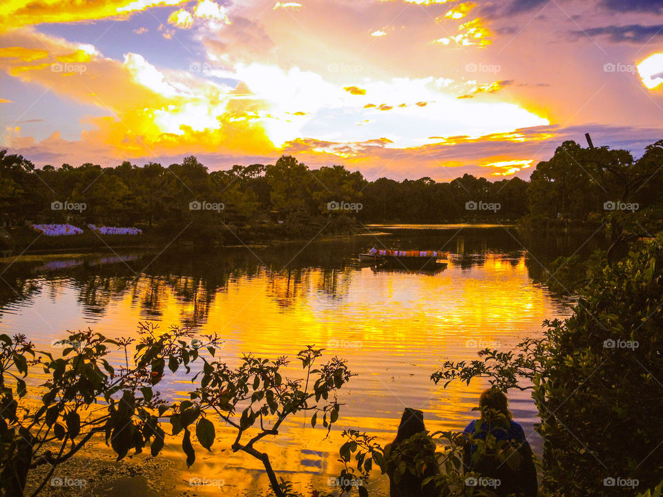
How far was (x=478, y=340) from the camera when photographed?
1639cm

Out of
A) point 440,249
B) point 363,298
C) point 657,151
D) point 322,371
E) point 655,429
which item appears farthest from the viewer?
point 440,249

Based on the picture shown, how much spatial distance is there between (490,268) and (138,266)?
26.5m

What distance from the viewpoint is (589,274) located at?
22.1 feet

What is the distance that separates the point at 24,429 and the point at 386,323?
15.8 metres

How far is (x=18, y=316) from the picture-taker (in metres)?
19.3

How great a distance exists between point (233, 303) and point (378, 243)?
47360mm

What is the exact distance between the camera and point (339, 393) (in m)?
11.0

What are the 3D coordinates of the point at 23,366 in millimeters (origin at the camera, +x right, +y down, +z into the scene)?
(-2197, 839, 3686)

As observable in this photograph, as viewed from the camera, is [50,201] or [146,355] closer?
[146,355]

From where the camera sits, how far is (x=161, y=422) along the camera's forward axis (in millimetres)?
9359

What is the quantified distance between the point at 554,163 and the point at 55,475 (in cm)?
7532

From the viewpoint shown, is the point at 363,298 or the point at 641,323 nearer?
the point at 641,323

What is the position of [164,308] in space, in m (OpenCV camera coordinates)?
(-7.01, 2.51, 21.75)

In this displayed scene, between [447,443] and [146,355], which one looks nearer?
[146,355]

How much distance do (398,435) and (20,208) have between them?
5498cm

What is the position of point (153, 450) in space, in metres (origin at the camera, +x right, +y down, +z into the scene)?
(-1.15, 1.30, 3.34)

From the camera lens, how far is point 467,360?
45.1ft

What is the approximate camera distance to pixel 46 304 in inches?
870

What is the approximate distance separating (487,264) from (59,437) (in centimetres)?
4182

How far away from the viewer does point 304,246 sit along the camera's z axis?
62594 millimetres

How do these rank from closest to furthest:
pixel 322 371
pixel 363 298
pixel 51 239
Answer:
pixel 322 371, pixel 363 298, pixel 51 239

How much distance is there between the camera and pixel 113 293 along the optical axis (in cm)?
2564
